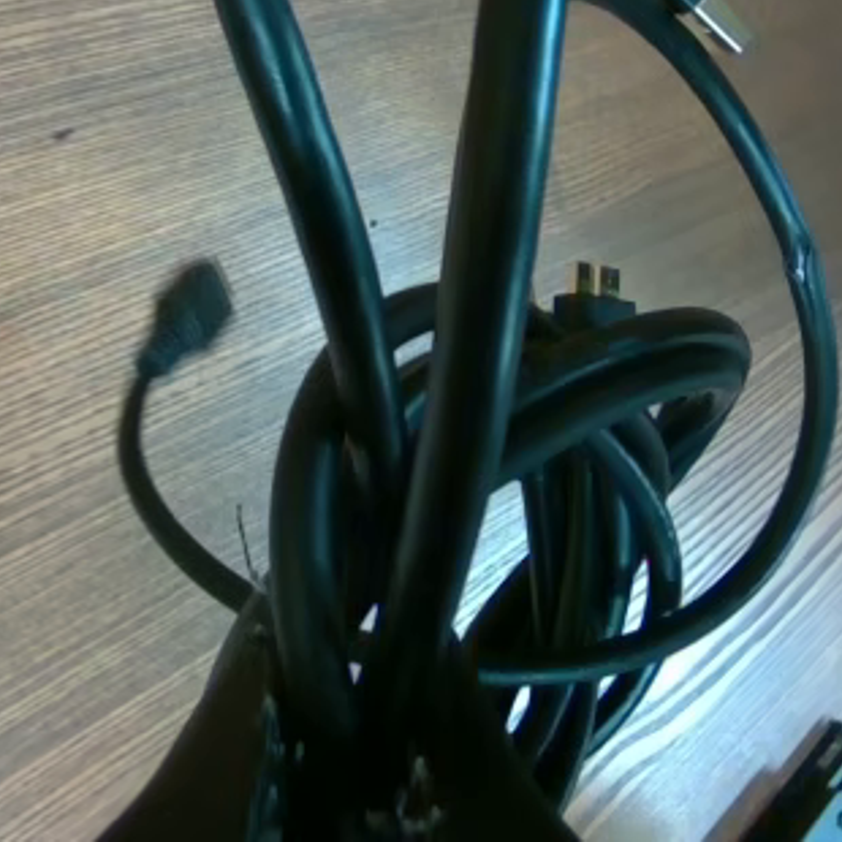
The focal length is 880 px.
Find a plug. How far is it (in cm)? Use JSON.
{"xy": [194, 302], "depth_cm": 31.5}
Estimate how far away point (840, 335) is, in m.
0.548
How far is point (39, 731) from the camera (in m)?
0.279
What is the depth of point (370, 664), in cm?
8.1
